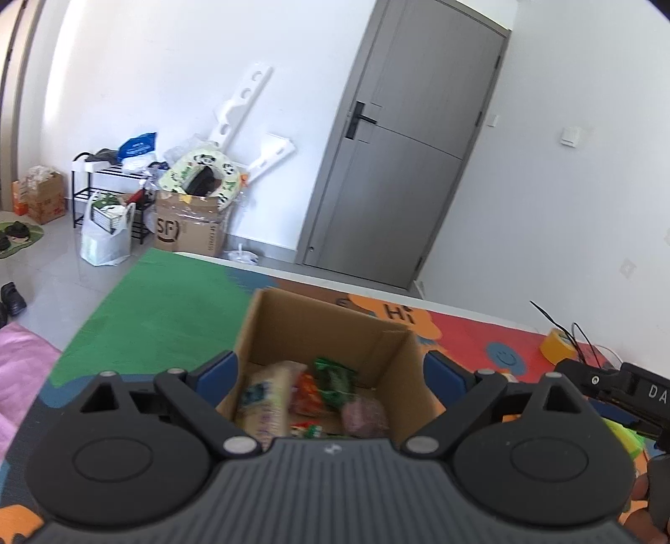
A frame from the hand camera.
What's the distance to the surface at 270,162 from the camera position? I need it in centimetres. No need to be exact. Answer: roughly 159 centimetres
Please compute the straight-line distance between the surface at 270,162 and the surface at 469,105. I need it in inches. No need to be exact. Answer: roughly 51 inches
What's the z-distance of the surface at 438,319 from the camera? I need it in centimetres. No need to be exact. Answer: roughly 54 centimetres
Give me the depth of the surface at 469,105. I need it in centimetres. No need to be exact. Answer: roughly 160 centimetres
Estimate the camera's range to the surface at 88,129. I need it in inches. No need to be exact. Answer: roughly 58 inches
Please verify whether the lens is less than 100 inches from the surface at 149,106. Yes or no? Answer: yes
